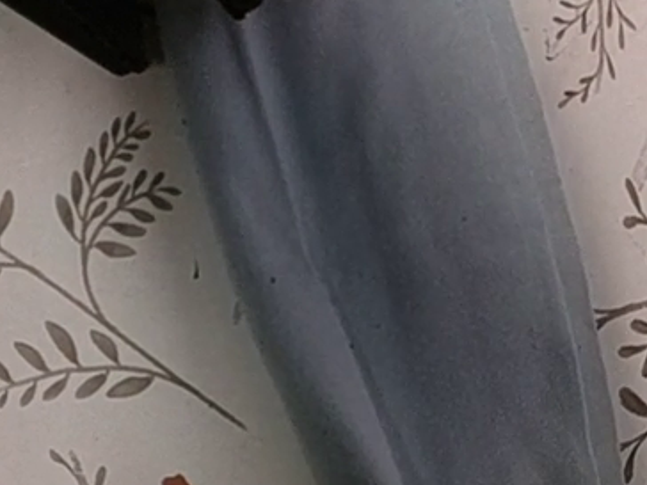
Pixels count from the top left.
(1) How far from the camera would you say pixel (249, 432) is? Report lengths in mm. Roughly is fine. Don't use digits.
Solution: one hundred two millimetres
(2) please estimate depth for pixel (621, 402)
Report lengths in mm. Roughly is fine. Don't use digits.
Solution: one hundred eleven millimetres
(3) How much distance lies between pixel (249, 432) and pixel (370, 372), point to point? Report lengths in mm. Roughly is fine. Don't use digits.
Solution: twenty-four millimetres
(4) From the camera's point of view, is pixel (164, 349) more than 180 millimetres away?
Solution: no
